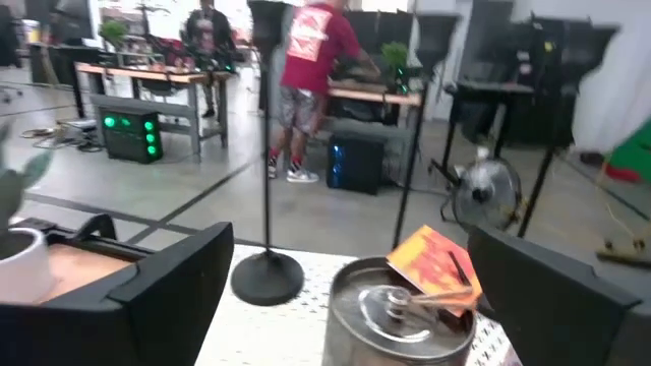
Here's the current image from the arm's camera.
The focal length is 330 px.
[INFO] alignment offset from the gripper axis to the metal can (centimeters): right: 1.8, then down: 6.5
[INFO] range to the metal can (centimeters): 15.5
